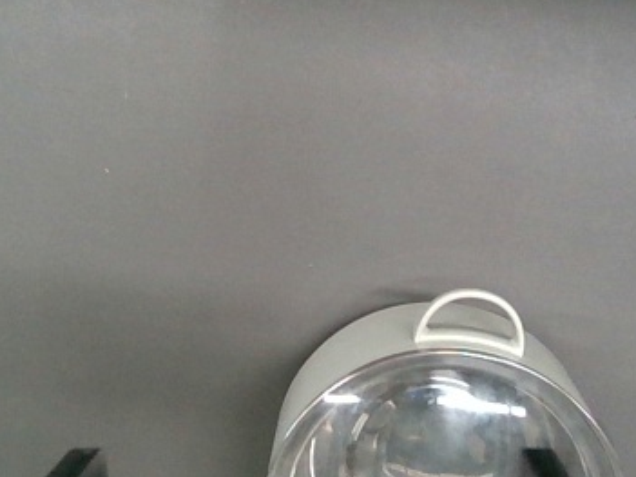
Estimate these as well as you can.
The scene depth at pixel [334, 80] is 547 millimetres.
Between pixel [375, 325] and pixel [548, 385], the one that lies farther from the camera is pixel [375, 325].
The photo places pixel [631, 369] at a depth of 565 millimetres.
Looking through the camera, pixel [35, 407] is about 604 millimetres away.
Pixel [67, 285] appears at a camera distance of 586 millimetres.
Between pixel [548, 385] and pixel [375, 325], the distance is 130 millimetres.
